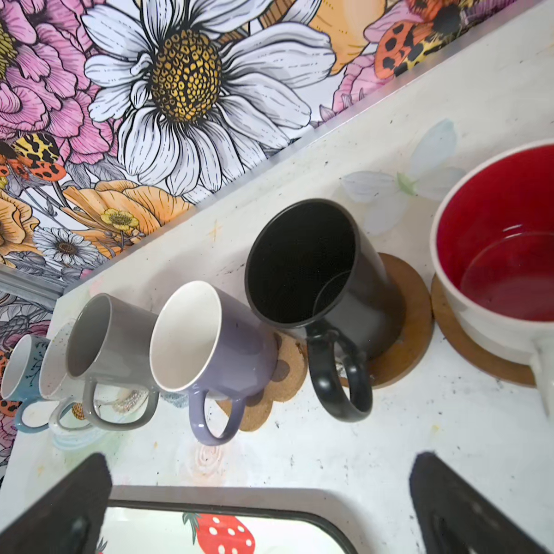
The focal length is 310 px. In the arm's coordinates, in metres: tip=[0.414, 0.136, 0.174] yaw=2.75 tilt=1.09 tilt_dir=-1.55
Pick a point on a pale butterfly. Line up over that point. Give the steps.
Pale butterfly: pixel (406, 183)
Spot straight below the gripper: (403, 467)
Error right in the picture ≈ 0.049 m
Error up in the picture ≈ 0.215 m
Picture right, in the arm's axes = (cos(yaw), sin(yaw)) = (cos(2.75), sin(2.75)) = (-0.924, 0.382)
Picture up, in the arm's axes = (-sin(yaw), cos(yaw)) = (-0.382, -0.924)
Move = error right × picture right + error up × picture up = 0.049 × (-0.924, 0.382) + 0.215 × (-0.382, -0.924) = (-0.127, -0.180) m
Goal = tip + move = (0.414, 0.136) + (-0.127, -0.180) = (0.287, -0.044) m
Length of the move = √((-0.127)² + (-0.180)²) = 0.220 m
Lined up before the move (within 0.02 m)? 0.220 ≥ 0.02, so no
